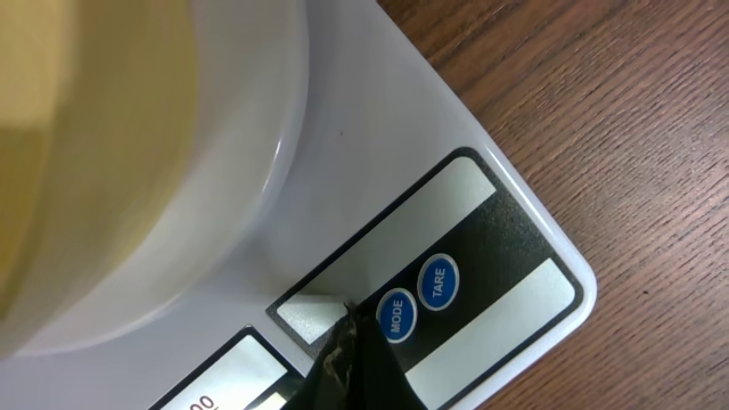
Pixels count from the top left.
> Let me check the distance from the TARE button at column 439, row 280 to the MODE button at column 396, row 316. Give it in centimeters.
roughly 1.5 cm
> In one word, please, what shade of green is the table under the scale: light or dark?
Brown
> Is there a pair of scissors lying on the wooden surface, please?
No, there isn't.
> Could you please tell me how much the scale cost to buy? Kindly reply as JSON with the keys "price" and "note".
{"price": null, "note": "The photo can't show what the scale cost."}
